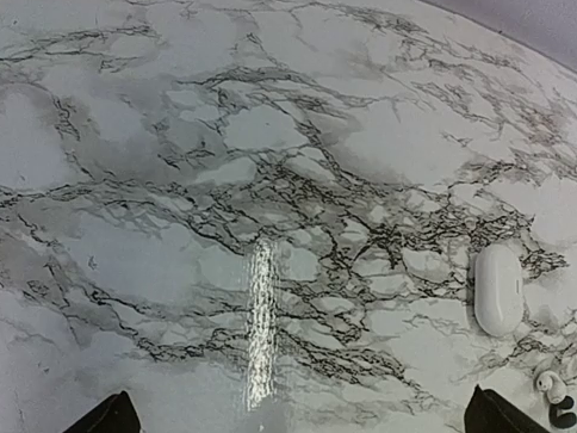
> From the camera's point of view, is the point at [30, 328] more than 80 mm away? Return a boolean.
True
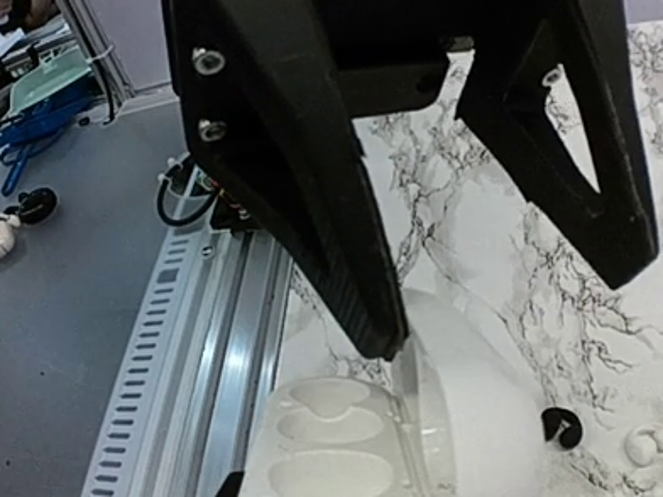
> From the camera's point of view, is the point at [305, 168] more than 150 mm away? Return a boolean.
False
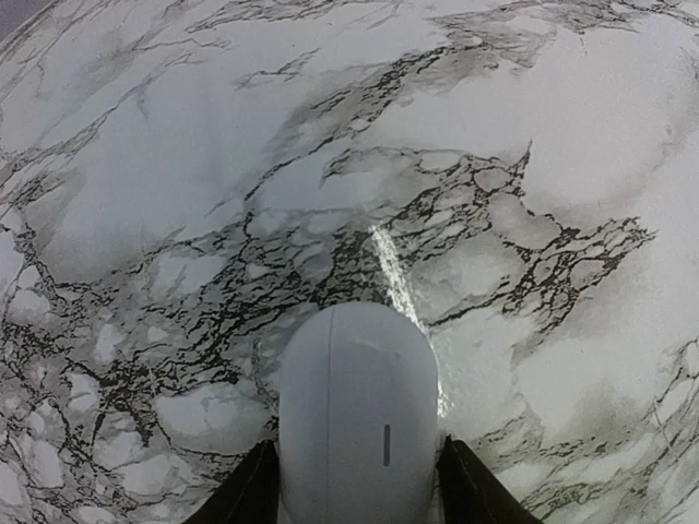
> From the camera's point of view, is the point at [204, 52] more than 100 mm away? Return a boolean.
True
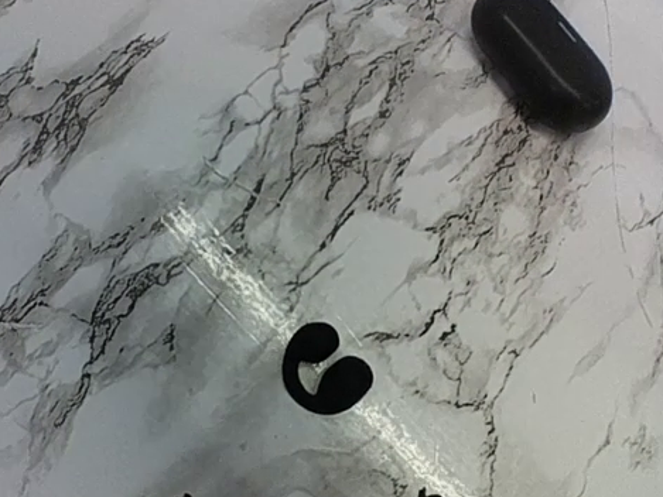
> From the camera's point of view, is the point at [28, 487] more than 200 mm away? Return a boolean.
False
